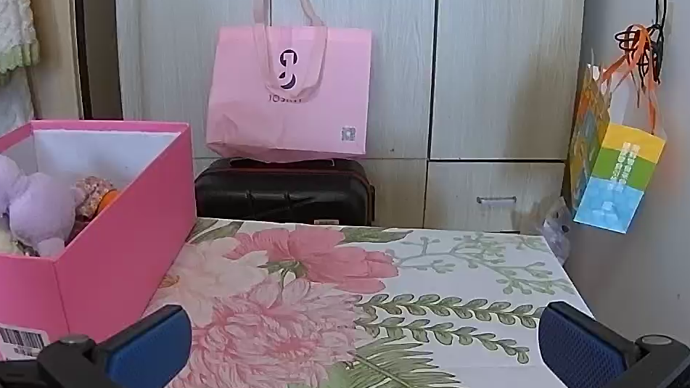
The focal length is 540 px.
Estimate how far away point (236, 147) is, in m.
1.04
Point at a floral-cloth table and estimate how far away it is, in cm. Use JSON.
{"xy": [392, 326], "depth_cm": 41.7}
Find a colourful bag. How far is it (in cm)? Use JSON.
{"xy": [613, 167], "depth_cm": 80.5}
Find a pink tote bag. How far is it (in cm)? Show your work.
Pixel: (290, 94)
Opposite edges: (216, 53), (370, 63)
Size in the image = √((370 − 216)² + (63 − 53)²) = 154 px
Actual size ≈ 31.1 cm
Distance = focal length × actual size ÷ size in the image = 540 × 31.1 ÷ 154 = 109.1 cm
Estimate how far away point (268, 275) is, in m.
0.48
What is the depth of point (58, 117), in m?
1.25
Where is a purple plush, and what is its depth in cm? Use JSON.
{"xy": [22, 199], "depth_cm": 37.7}
